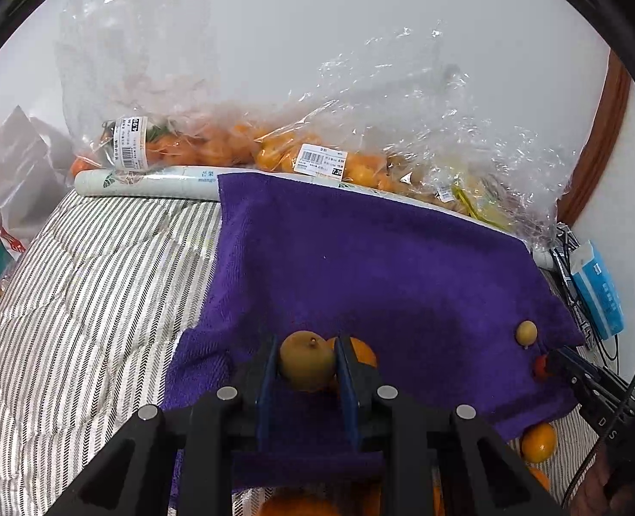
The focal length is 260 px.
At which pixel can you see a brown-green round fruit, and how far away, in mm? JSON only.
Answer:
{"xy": [306, 360], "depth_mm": 99}

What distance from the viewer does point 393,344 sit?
0.551ft

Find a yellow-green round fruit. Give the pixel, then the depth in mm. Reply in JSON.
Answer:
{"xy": [527, 332], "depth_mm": 181}

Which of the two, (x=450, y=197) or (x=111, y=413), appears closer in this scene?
(x=111, y=413)

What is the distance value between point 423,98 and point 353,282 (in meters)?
0.270

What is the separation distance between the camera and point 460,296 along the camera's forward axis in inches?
8.52

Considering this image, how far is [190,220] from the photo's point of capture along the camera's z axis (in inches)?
8.63

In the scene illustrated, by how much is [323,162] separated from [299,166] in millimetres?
27

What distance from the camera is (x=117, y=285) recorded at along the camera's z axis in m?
0.156

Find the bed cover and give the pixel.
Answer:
(74, 300)

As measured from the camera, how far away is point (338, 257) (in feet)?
0.695

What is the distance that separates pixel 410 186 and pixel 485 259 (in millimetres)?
122

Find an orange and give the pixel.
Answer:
(364, 352)

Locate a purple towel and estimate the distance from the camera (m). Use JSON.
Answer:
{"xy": [353, 253], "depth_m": 0.218}

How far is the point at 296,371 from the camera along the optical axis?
9.8 centimetres

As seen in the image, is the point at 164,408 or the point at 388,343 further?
the point at 388,343

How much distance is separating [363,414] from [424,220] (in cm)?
21.6

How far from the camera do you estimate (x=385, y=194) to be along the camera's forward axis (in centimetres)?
25.0

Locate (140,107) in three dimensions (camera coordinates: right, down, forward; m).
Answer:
(-0.159, -0.143, 0.173)

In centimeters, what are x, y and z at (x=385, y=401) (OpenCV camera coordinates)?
(2.1, 4.3, 7.0)

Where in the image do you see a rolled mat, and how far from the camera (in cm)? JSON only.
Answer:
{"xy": [147, 184], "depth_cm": 21.4}

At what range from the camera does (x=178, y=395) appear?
0.300 ft

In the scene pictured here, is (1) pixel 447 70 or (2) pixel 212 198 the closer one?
(2) pixel 212 198
